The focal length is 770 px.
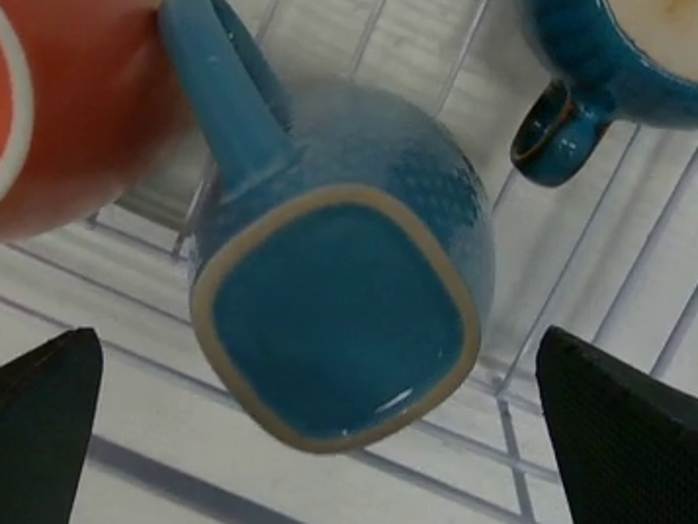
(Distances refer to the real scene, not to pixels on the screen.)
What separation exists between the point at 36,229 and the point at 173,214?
0.10 meters

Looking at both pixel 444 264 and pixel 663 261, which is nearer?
pixel 444 264

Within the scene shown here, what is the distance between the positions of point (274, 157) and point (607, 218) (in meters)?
0.15

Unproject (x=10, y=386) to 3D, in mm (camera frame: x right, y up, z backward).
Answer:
(-48, -18, -107)

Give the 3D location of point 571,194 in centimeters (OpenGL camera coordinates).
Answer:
(7.5, 2.3, -26.2)

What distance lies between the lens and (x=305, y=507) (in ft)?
0.96

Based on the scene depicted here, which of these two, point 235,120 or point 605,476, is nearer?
point 605,476

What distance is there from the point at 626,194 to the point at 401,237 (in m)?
0.15

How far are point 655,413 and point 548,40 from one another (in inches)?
4.40

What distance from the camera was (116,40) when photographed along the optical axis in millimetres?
163

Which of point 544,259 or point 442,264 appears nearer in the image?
point 442,264

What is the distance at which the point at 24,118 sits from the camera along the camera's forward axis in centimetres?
13.5

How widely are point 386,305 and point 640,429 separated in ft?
0.18

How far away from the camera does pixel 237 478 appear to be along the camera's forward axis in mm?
289

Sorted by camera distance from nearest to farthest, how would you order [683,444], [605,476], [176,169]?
[683,444], [605,476], [176,169]

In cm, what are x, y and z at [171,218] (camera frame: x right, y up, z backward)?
(-6.2, 1.5, -26.6)

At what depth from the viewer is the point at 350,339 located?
0.14m

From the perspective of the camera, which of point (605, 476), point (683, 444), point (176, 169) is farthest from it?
point (176, 169)

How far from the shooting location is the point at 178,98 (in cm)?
19.9

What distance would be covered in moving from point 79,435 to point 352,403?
0.165 feet

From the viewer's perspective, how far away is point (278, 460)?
288mm

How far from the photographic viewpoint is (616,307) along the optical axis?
10.65 inches

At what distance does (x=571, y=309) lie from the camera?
27.2 cm
